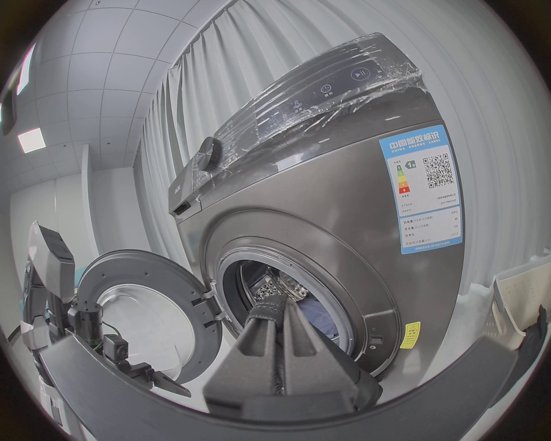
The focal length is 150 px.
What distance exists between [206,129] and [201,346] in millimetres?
1323

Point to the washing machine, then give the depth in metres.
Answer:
(345, 229), 0.147 metres

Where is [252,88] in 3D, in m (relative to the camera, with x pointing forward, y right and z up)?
(0.745, -0.148, 0.823)

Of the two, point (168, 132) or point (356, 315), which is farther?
point (168, 132)

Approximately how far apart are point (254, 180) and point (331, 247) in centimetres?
12.9

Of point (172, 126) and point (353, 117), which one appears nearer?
point (353, 117)

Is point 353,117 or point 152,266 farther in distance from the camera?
point 152,266

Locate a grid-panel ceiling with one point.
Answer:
(97, 63)

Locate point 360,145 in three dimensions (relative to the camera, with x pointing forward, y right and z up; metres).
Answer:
(0.118, 0.077, 0.068)

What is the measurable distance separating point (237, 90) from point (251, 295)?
1.20m

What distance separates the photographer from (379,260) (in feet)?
0.43

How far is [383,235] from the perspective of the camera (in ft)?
0.41

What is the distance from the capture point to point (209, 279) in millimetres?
377

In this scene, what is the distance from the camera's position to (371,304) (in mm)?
149

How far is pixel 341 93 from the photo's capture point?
0.10 m

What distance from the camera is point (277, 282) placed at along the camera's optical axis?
0.64m

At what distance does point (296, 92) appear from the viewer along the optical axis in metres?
0.13

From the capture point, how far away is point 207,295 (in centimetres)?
35.8

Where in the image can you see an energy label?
(427,189)

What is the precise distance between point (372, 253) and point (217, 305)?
42.4 cm
